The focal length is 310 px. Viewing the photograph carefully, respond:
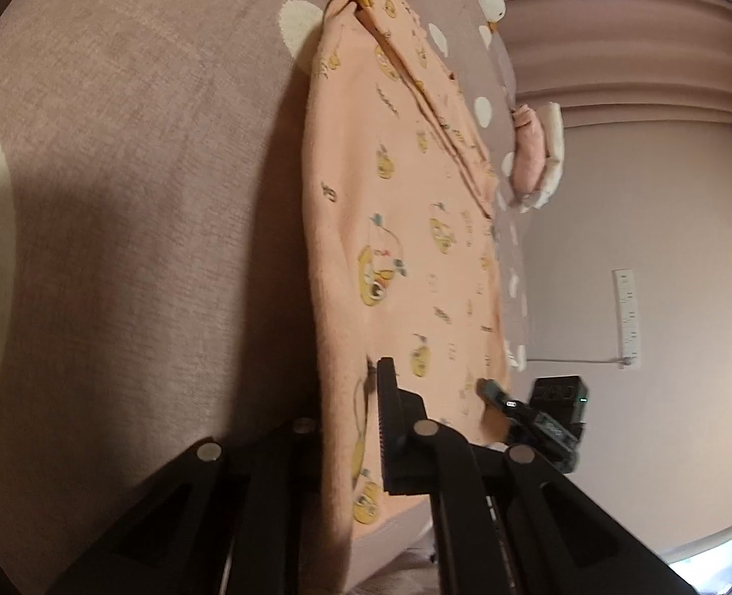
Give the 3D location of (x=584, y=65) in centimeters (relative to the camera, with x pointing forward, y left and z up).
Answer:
(86.3, -103.3, 109.8)

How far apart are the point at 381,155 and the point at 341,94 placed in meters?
0.050

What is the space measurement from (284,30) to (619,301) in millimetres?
1417

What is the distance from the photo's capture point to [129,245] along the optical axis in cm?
7.1

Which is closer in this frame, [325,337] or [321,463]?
[321,463]

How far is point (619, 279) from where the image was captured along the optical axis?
0.998m

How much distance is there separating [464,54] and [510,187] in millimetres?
396

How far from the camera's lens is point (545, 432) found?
25.9 cm

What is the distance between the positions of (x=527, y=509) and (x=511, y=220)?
781mm

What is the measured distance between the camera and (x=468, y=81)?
0.456 metres

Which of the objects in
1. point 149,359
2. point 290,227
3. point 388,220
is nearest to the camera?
point 149,359

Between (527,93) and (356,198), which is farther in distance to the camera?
(527,93)

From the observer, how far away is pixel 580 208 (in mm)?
1168

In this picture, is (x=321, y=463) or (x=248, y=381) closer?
(x=321, y=463)

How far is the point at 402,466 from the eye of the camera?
7.7 cm

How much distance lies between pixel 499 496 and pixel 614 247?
1.474 m

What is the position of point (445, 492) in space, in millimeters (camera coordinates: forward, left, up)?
(60, -18, -46)

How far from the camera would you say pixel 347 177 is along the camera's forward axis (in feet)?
0.486

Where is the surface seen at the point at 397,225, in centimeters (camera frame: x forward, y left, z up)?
(19.4, -2.0, 4.7)

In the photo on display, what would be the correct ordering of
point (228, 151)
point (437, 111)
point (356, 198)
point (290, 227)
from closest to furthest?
1. point (228, 151)
2. point (290, 227)
3. point (356, 198)
4. point (437, 111)

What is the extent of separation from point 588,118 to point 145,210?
6.278ft

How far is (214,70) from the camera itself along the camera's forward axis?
84 mm

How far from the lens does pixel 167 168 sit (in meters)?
0.078
